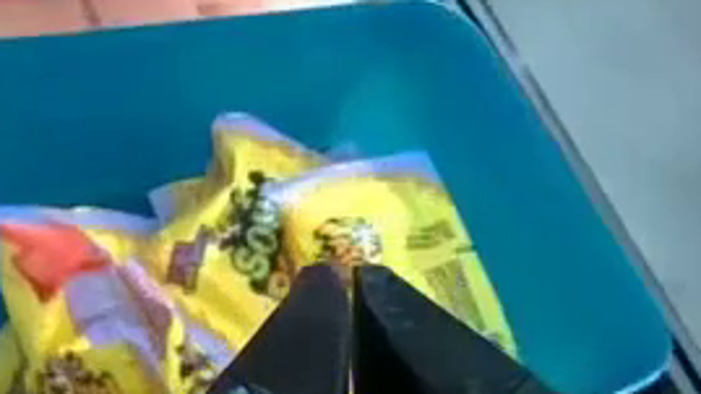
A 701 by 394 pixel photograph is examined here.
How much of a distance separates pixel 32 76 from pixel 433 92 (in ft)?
0.409

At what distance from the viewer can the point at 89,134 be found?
0.740 feet

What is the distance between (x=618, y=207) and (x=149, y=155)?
5.269ft

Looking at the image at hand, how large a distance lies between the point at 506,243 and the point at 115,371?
133mm

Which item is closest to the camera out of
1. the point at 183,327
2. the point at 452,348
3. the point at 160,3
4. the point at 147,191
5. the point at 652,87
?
the point at 452,348

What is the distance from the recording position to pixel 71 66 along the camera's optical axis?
0.203m

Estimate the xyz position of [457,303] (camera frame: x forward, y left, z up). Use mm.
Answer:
(241, -29, -30)

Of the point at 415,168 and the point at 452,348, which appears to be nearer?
the point at 452,348

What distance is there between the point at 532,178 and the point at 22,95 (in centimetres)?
14.4

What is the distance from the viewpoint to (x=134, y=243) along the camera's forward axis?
0.667ft

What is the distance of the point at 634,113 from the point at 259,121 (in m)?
1.816

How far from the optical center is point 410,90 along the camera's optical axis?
27.3 cm

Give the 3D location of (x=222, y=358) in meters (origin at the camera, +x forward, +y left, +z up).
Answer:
(0.199, 0.030, -0.038)

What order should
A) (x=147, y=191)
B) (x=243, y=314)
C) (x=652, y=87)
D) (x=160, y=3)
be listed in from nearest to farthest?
1. (x=243, y=314)
2. (x=147, y=191)
3. (x=160, y=3)
4. (x=652, y=87)

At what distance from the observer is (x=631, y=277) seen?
233 millimetres

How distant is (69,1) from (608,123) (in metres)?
1.723

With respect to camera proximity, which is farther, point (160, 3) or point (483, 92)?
point (160, 3)

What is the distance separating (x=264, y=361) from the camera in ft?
0.252

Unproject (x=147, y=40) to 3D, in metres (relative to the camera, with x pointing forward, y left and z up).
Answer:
(0.210, 0.051, 0.039)

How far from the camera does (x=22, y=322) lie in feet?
0.551

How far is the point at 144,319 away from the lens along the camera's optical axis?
0.182 m

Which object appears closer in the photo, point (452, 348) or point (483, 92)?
point (452, 348)

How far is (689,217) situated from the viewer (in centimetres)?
181.6
